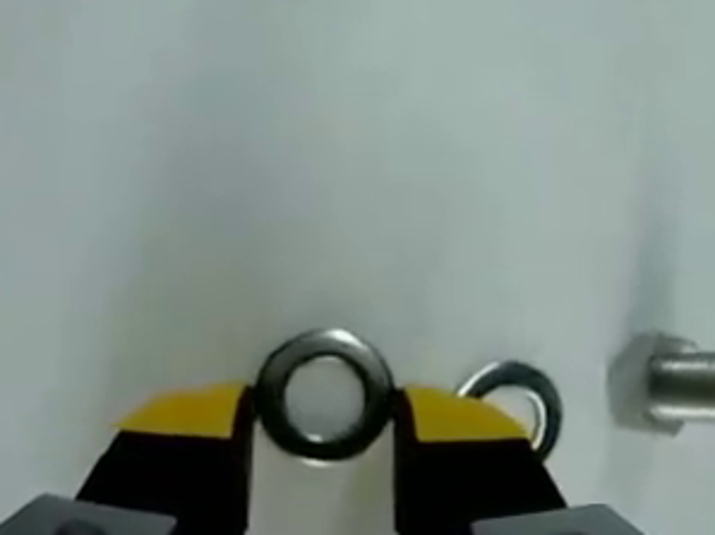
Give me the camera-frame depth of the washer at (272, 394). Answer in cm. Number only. 12.9
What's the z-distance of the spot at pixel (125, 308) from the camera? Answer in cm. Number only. 12.9
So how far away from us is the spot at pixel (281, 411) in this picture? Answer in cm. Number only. 12.9
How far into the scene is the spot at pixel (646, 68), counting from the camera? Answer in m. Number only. 0.157
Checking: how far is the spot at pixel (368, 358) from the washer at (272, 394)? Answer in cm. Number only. 2.6
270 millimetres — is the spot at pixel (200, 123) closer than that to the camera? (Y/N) Y
